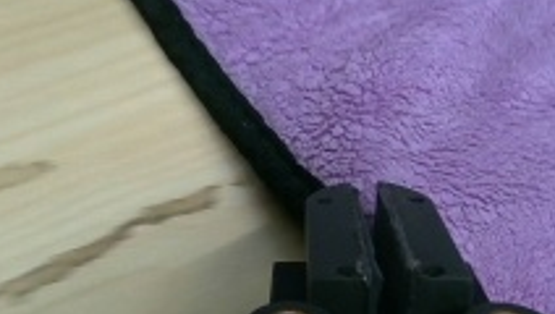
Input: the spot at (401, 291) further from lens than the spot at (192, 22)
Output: no
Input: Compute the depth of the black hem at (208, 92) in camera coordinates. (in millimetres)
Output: 143 millimetres
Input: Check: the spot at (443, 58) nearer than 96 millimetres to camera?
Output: no
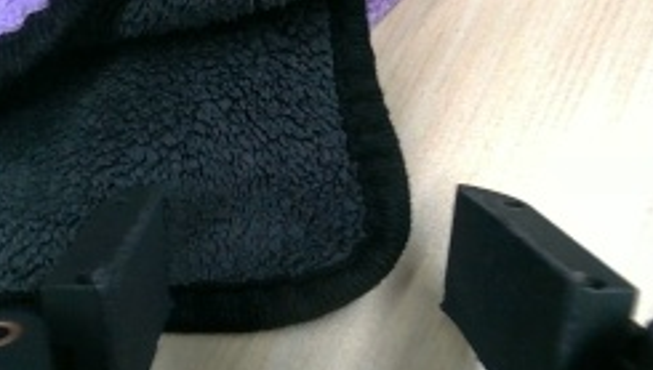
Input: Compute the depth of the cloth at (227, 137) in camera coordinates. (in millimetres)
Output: 122 millimetres
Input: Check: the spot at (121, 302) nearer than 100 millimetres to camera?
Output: yes
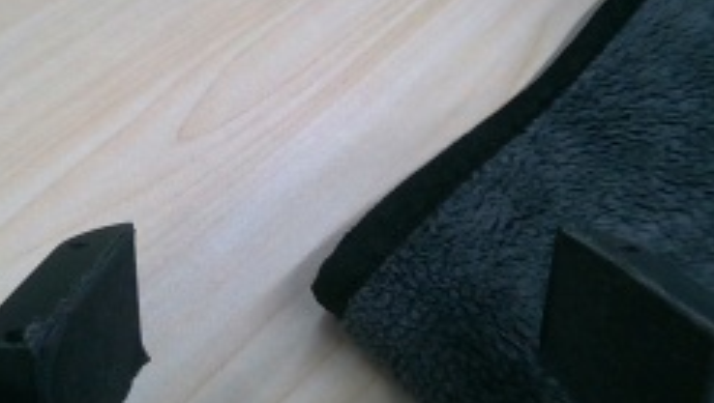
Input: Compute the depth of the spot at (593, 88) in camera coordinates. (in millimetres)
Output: 178 millimetres
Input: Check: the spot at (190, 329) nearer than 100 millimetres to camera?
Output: no
